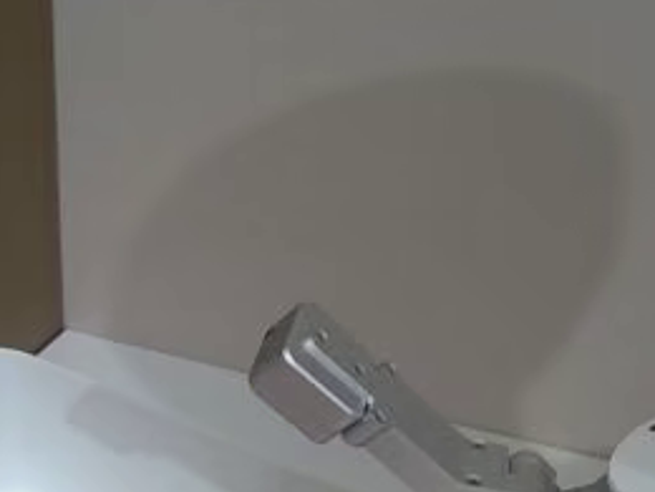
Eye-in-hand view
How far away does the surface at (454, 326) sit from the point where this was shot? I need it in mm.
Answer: 787
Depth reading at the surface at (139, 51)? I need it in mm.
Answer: 777
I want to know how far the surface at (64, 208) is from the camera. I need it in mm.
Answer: 851
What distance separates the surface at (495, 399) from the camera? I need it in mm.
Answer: 800
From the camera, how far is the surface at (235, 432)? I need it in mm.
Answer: 784
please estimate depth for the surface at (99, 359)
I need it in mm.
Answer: 861
